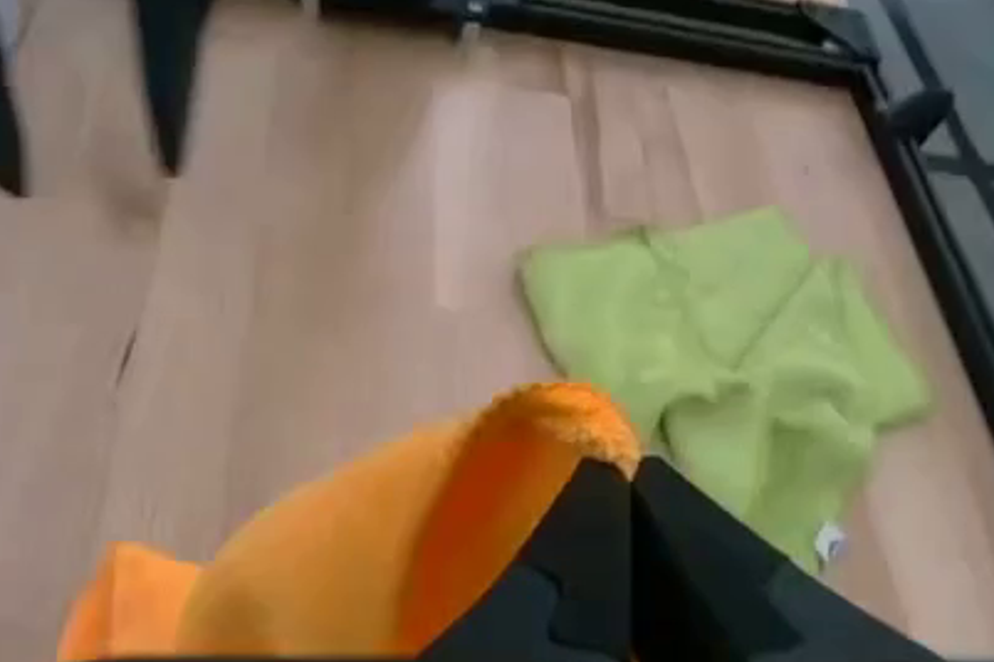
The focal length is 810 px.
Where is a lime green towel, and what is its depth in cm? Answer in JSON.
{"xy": [715, 324], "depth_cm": 46.7}
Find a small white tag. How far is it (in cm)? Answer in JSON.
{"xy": [832, 537], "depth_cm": 41.1}
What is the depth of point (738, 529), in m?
0.084
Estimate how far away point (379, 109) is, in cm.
49.2
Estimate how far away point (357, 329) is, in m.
0.408
